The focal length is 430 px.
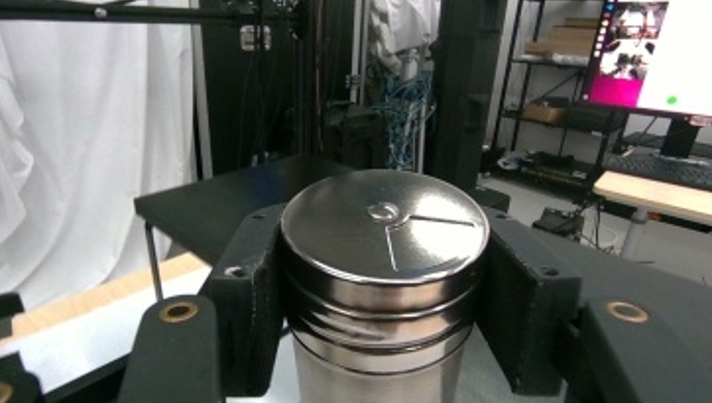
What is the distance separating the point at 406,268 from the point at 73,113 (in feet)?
5.983

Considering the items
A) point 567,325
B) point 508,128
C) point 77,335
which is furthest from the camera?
point 508,128

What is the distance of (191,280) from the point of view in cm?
62.3

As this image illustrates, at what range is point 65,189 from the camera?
1.582 meters

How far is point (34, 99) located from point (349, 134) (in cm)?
124.6

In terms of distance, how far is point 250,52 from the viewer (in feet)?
6.513

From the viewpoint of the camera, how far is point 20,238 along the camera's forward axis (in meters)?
1.523

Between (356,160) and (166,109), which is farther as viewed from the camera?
(356,160)

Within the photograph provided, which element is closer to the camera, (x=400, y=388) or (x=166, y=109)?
(x=400, y=388)

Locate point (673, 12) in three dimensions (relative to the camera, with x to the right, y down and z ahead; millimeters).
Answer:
(918, -547, 1290)

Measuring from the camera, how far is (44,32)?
139.0cm

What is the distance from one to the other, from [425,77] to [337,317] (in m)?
2.453

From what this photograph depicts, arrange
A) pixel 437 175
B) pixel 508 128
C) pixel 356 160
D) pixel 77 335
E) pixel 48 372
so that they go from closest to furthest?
pixel 48 372, pixel 77 335, pixel 356 160, pixel 437 175, pixel 508 128

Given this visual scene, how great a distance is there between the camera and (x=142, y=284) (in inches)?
24.55

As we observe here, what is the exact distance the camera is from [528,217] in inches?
100.72

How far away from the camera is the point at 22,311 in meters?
0.407

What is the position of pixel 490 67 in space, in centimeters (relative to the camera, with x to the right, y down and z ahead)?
(73.6, -73.3, 239.4)

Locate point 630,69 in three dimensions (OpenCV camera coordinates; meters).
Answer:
(0.859, -0.413, 1.384)

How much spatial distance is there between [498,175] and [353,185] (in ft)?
10.490

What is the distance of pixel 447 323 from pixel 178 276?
63.0 centimetres

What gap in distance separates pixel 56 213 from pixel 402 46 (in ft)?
6.738

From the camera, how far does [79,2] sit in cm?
96.5

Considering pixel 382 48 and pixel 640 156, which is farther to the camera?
pixel 382 48
